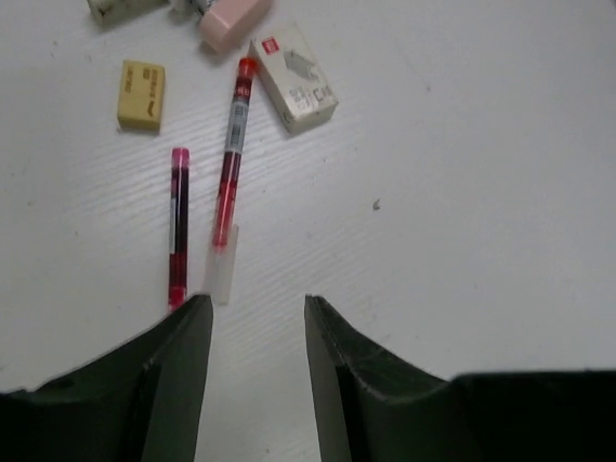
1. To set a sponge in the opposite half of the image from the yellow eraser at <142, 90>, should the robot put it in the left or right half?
Right.
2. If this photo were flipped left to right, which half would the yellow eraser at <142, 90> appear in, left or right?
Right.
